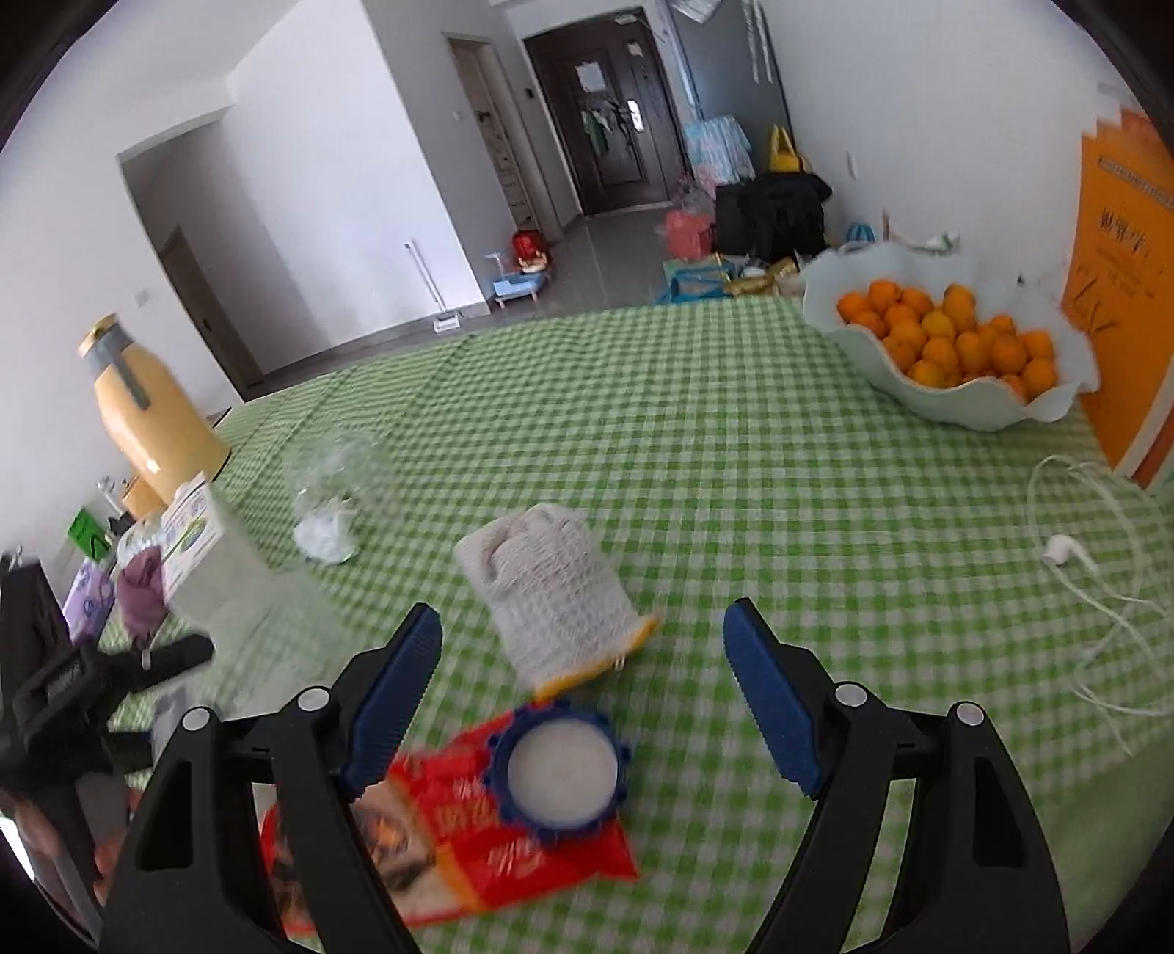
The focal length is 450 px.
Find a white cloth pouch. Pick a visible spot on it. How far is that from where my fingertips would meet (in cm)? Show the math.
Where the fingertips would meet: at (587, 610), depth ≈ 12.9 cm
White cloth pouch: at (555, 588), depth ≈ 16.2 cm
Forward = object depth - fingertip depth = 16.2 - 12.9 = 3.3 cm
Right of the fingertips ≈ -1.2 cm
Down from the fingertips ≈ 0.1 cm
Straight-line distance = √(forward² + right² + down²) = √(3.3² + (-1.2)² + 0.1²) = 3.5 cm
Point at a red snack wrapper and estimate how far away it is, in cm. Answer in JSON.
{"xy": [470, 828], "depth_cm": 12.6}
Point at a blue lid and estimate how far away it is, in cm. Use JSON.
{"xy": [561, 767], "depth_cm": 13.5}
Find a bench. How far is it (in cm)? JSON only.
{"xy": [734, 439], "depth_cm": 26.0}
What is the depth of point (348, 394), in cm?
49.9
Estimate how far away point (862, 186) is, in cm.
97.2
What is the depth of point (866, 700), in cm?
6.7
